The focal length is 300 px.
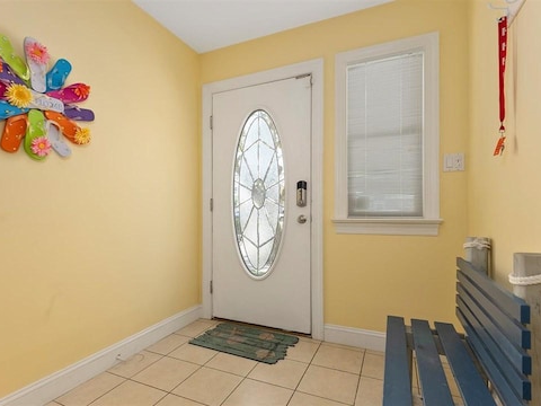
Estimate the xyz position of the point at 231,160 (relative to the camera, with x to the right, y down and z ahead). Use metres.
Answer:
(-0.37, -0.40, 2.75)

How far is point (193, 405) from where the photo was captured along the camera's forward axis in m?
1.58

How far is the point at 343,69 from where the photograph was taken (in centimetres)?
237

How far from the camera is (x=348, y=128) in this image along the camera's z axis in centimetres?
237

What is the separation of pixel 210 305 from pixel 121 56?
87.4 inches

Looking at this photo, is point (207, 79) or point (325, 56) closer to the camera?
point (325, 56)

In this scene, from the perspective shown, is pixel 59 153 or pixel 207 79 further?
pixel 207 79

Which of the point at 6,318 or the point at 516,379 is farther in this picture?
the point at 6,318

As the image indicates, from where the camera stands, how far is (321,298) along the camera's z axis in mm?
2417

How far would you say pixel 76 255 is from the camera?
1.76 m

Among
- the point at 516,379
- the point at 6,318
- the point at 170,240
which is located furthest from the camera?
the point at 170,240

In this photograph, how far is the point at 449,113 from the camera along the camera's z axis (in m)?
2.11

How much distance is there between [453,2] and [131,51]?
2.32 metres

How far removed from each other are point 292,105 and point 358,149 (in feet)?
2.21

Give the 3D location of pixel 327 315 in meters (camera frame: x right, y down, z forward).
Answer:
(0.45, 0.90, 2.41)

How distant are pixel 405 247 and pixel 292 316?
3.49ft

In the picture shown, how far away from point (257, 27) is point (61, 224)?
213 cm

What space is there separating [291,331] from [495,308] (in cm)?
174

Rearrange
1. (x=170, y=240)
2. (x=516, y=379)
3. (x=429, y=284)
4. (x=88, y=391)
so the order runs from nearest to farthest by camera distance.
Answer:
(x=516, y=379)
(x=88, y=391)
(x=429, y=284)
(x=170, y=240)

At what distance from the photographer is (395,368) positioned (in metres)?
1.22

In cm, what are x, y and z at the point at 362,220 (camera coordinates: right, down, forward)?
(69, 13, 227)

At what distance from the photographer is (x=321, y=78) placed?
2.42 m

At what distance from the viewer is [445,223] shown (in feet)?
6.95
